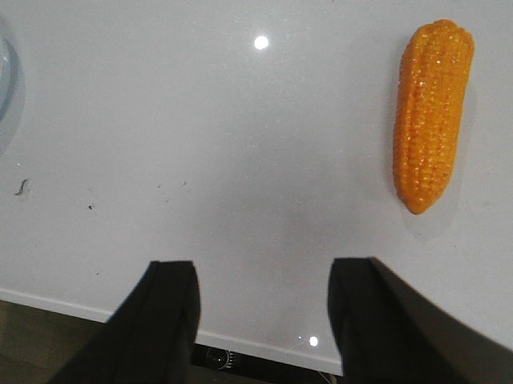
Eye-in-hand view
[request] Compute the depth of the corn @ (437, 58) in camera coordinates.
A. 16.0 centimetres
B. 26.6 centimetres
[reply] B
